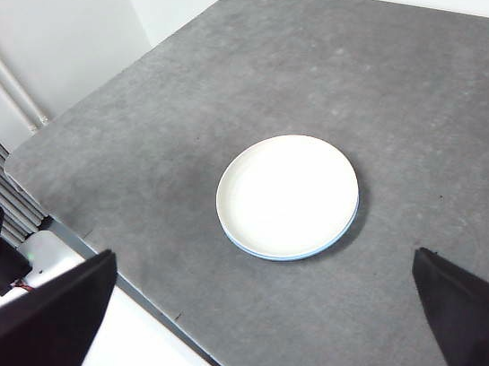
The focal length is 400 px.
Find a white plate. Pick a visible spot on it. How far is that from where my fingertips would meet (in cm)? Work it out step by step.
Where the fingertips would meet: pixel (267, 261), depth ≈ 12.3 cm
White plate: pixel (288, 193), depth ≈ 59.0 cm
Forward = object depth - fingertip depth = 59.0 - 12.3 = 46.7 cm
Right of the fingertips ≈ 3.4 cm
Down from the fingertips ≈ 1.2 cm
Distance = √(forward² + right² + down²) = √(46.7² + 3.4² + 1.2²) = 46.8 cm
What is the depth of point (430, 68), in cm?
71.5
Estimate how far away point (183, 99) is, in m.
0.805
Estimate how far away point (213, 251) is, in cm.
56.6
